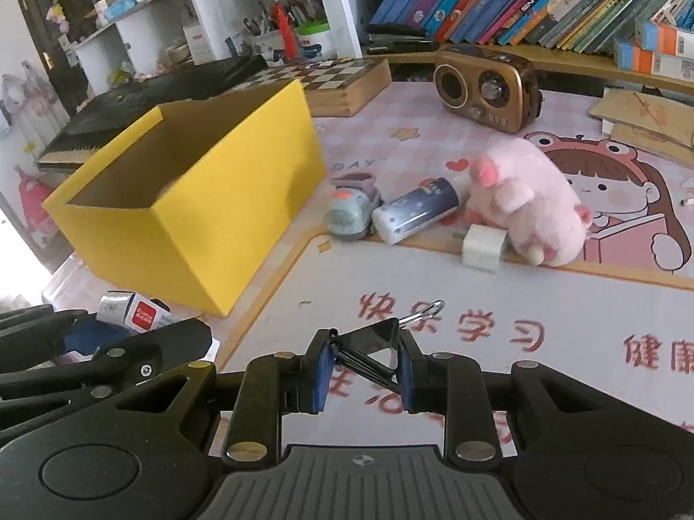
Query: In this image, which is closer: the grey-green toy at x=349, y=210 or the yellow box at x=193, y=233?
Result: yellow box
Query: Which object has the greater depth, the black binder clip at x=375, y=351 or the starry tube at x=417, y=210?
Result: starry tube
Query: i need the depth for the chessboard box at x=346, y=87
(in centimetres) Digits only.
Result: 52.3
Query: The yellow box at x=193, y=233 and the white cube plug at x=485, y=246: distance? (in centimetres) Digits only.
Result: 21.6
